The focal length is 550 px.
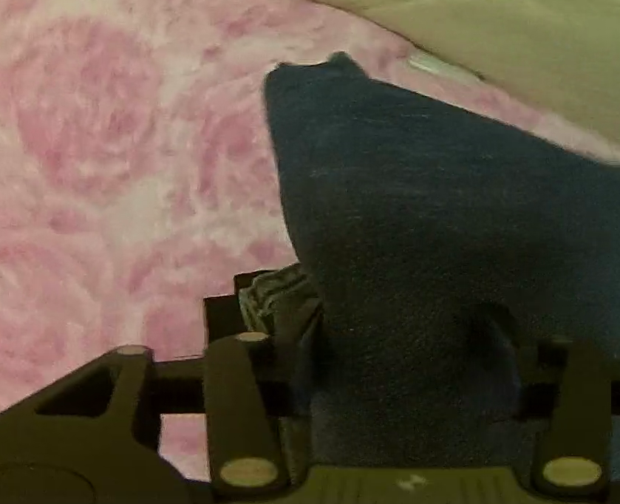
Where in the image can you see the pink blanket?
(16, 154)

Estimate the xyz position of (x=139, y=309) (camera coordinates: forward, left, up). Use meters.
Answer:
(0.241, 0.078, -0.026)

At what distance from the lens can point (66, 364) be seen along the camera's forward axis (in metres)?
0.227

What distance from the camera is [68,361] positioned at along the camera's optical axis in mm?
227

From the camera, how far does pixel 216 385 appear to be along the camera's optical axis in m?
0.090

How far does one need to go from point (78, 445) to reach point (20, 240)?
0.198m

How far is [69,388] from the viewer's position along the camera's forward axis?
87 millimetres

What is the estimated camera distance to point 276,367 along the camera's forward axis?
102 mm

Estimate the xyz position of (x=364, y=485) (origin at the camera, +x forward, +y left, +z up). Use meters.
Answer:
(0.066, -0.006, -0.030)

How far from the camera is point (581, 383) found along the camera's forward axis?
0.081m

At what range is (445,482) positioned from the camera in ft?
0.210

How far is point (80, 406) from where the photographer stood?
0.281 ft

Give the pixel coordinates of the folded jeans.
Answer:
(570, 243)
